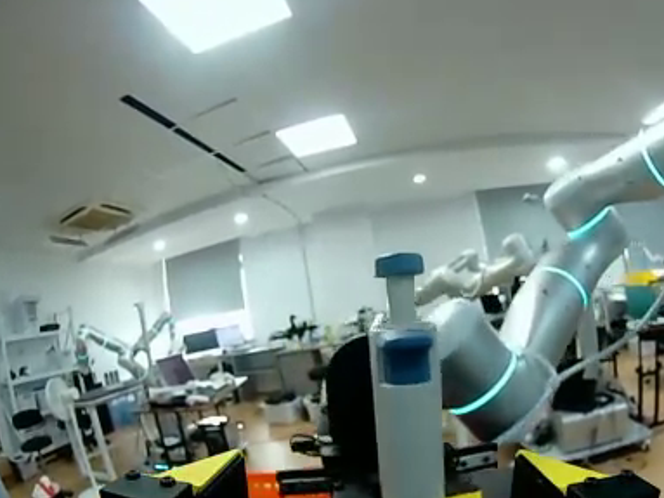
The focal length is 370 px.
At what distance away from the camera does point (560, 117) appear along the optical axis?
2.955m

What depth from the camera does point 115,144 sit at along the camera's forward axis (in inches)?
96.83

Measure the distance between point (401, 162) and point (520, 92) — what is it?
155.2cm

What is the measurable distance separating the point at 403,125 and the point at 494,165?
5.334ft

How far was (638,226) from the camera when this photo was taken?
4473 millimetres

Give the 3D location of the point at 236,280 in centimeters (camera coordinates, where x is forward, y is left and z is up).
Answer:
(558.4, 148.1, -44.6)

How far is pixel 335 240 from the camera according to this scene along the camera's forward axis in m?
5.363

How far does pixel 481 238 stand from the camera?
5.031m

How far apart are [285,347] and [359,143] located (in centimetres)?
240.9

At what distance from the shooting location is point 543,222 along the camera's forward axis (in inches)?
192.11

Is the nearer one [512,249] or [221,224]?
[512,249]

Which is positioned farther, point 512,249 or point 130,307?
point 130,307

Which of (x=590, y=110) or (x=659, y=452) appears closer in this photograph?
(x=659, y=452)

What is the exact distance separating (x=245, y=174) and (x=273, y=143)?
0.673m

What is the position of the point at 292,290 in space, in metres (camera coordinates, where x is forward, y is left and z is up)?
(5.394, 0.589, -0.603)

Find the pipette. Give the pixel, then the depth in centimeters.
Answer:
(408, 460), 10.6 centimeters

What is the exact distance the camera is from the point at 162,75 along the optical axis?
1900 millimetres

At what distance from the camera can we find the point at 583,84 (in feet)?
7.654
